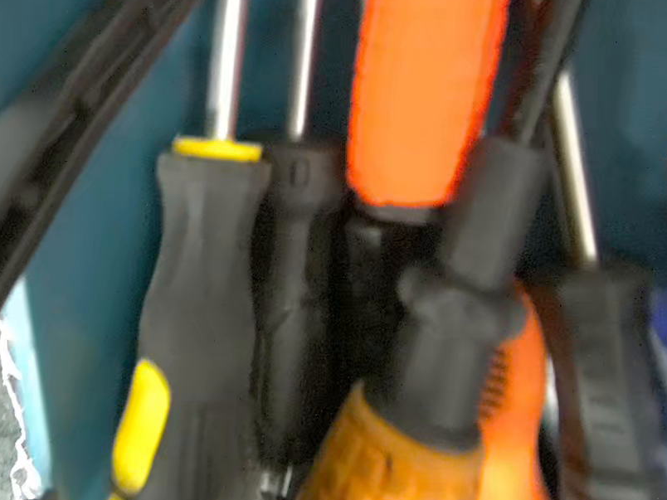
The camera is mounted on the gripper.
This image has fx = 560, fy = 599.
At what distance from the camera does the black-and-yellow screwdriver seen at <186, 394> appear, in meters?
0.08 m

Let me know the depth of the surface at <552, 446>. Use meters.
0.11 m

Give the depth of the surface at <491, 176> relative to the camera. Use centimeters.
9 cm

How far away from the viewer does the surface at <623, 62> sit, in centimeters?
10 cm

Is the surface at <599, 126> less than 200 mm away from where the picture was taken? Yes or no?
yes

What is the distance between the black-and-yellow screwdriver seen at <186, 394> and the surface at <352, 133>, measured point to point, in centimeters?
5 cm

